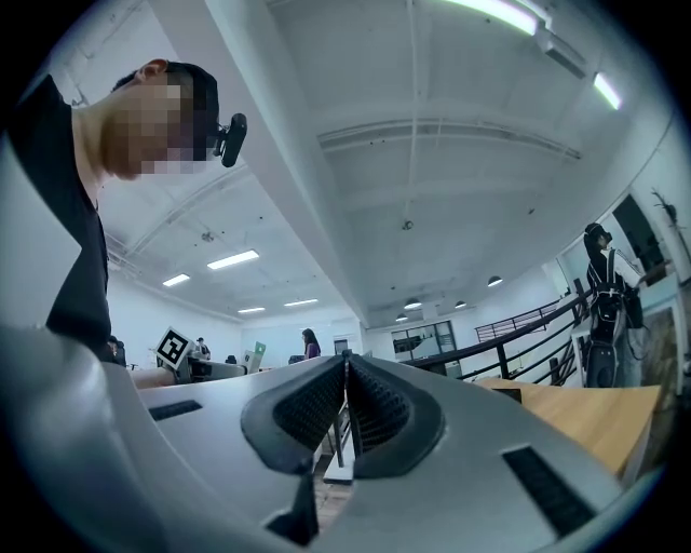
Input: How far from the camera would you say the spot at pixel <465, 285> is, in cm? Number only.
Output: 638.0
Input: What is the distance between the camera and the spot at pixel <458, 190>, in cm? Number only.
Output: 263.2
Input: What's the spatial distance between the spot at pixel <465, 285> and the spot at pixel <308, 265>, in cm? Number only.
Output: 673.3
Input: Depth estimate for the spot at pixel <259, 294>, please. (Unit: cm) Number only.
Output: 622.2
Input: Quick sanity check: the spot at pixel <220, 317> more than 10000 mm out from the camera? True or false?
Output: false
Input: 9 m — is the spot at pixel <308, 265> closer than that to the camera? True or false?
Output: true
